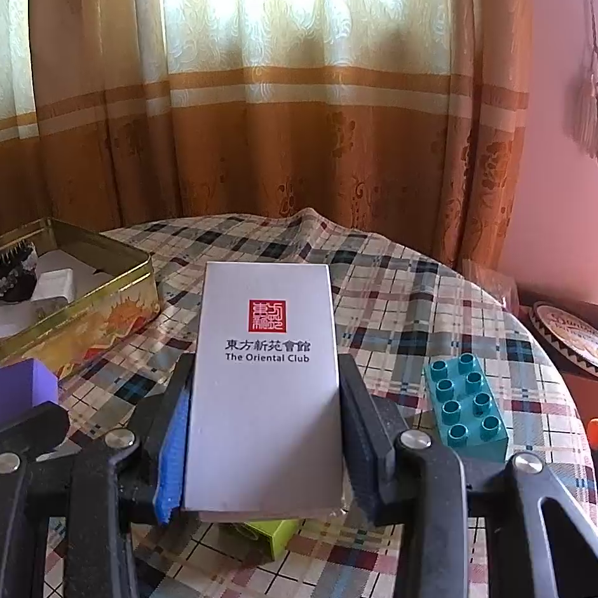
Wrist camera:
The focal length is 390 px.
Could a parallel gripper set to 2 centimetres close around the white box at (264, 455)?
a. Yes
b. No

b

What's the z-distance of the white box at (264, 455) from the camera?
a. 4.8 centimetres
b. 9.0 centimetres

b

